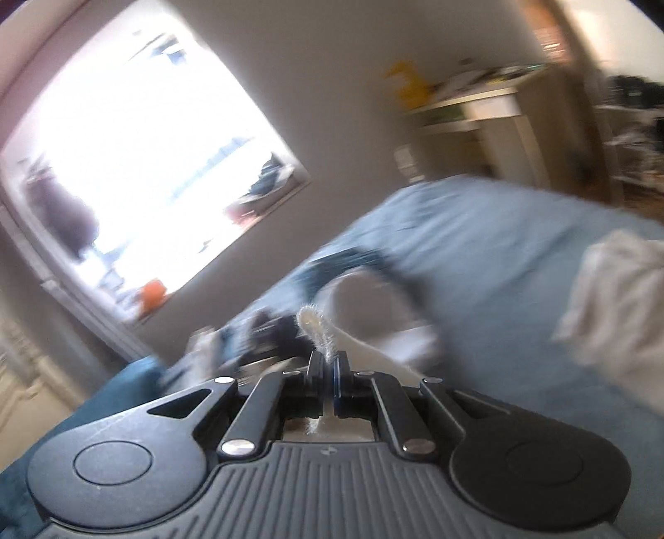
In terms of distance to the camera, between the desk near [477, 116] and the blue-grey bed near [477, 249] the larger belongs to the desk.
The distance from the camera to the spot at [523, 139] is 1.018 m.
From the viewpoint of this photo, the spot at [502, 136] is 1.121 m away.
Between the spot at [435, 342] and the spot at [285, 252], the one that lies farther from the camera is the spot at [285, 252].
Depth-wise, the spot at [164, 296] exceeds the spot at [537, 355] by 1.445 m.
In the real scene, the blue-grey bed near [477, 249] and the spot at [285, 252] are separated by 1.313 m, point to point.
